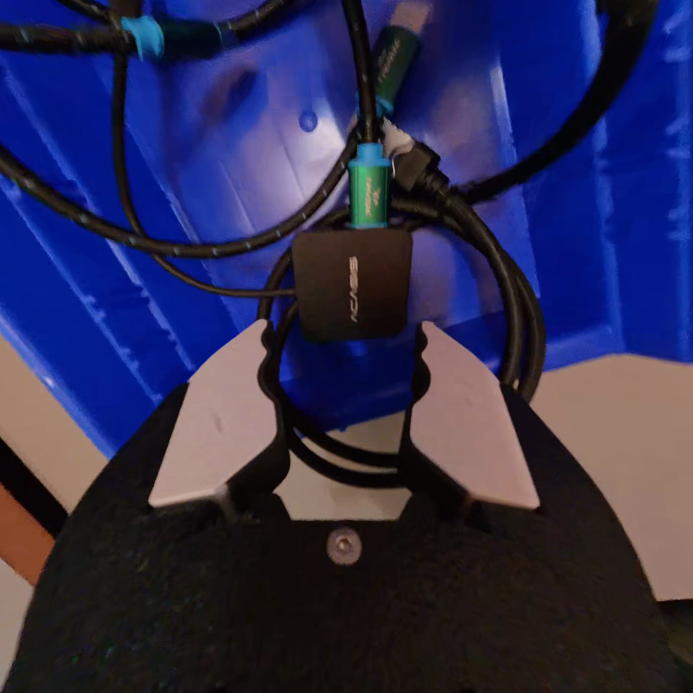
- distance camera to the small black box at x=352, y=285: 15.2 cm
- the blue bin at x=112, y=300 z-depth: 12.6 cm
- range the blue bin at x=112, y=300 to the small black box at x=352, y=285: 10.8 cm
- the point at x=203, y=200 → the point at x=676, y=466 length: 35.8 cm
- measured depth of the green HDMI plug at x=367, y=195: 13.3 cm
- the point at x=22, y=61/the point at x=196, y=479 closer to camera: the point at x=196, y=479
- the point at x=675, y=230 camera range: 8.9 cm
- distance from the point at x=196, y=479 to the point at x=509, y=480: 6.8 cm
